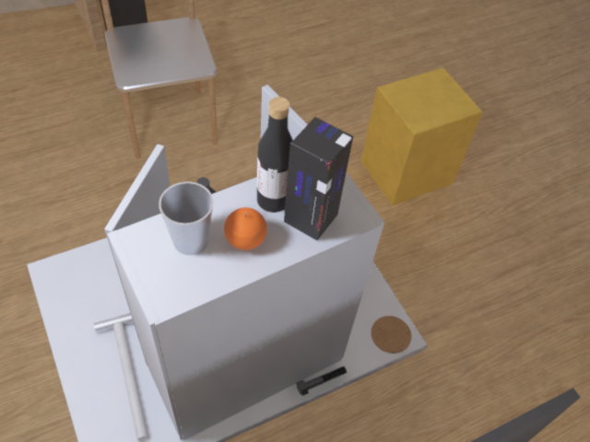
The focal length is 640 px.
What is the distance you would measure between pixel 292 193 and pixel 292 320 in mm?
315

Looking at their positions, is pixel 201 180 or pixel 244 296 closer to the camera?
pixel 244 296

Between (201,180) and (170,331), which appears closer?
(170,331)

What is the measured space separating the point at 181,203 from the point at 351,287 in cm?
40.4

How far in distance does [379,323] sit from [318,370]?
210mm

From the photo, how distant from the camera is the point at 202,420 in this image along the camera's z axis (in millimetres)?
1406

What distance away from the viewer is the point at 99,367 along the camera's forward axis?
153.3 cm

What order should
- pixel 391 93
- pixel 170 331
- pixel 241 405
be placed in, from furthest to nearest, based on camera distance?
1. pixel 391 93
2. pixel 241 405
3. pixel 170 331

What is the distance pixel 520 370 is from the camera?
2.57 meters

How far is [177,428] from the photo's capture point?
1377 mm

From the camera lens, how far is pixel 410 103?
2726 millimetres

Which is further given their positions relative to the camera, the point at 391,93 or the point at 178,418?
the point at 391,93

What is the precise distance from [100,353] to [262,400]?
413 millimetres

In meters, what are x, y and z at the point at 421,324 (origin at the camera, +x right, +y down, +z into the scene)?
(0.528, 0.432, 2.663)

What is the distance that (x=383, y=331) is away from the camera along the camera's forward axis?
5.358 ft

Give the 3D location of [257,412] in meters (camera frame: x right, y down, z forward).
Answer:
(-0.087, 0.449, 1.494)

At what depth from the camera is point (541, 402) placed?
2496 millimetres

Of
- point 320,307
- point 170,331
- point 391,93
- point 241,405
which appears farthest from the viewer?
point 391,93

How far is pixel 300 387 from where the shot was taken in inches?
59.25

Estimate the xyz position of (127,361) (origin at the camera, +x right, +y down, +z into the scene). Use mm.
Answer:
(-398, 335, 1522)

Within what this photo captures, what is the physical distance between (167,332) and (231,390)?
1.298ft

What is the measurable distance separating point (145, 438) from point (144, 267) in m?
0.58

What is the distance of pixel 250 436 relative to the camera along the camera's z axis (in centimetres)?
234.7
